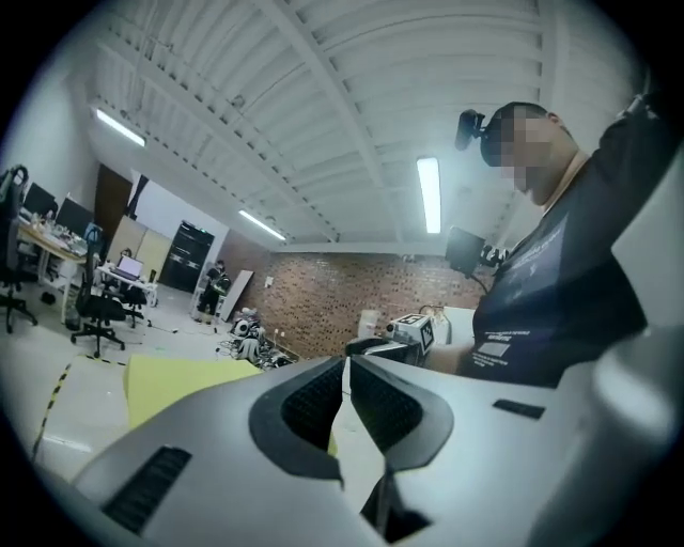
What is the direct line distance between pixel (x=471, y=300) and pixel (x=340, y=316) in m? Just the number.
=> 2.27
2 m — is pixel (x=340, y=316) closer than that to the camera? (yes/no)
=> No
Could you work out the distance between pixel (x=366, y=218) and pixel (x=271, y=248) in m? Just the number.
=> 3.15
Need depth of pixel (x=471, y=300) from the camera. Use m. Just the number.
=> 2.08
